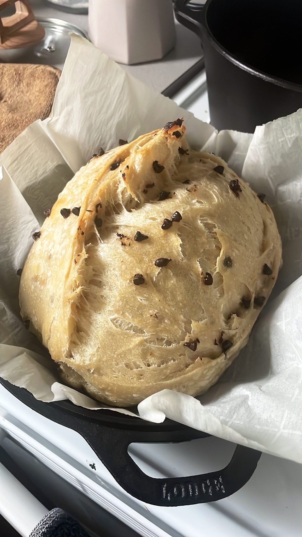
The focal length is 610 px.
The estimate for the length of the cast iron pot handle at pixel [167, 486] is 122 millimeters.
The width of the round bread loaf at pixel [150, 270] is 202 millimeters.
